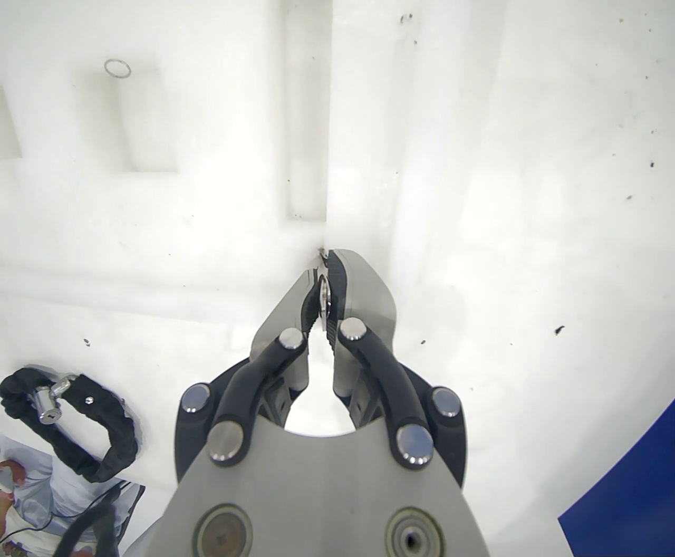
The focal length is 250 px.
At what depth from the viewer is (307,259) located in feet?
0.561

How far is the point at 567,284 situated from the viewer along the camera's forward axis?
6.15 inches

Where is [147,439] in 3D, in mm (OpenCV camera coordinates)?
(-223, 207, 290)

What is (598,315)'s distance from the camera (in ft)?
0.531

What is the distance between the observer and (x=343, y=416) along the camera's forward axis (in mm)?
230

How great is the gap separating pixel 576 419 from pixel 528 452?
5.7 cm

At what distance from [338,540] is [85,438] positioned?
473 millimetres

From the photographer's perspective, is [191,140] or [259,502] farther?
[191,140]

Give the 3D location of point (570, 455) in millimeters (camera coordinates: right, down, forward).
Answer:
(238, 186, 223)

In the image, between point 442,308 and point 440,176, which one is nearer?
point 440,176

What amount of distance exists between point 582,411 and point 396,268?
0.714 ft

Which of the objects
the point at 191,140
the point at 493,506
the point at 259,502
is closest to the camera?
the point at 259,502

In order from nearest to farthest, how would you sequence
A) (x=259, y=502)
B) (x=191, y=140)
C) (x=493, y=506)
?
(x=259, y=502), (x=191, y=140), (x=493, y=506)

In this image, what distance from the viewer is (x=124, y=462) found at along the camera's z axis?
0.295 meters

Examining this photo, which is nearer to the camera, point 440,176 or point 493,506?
point 440,176

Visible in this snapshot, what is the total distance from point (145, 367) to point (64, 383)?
0.105 metres

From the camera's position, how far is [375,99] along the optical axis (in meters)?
0.128

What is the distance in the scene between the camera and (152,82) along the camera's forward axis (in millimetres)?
135

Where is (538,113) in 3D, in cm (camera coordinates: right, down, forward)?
(10.7, -8.0, 12.1)

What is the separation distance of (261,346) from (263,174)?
107 millimetres

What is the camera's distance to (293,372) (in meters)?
0.081

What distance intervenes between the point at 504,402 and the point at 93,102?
367mm

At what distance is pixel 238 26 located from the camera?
0.394 ft
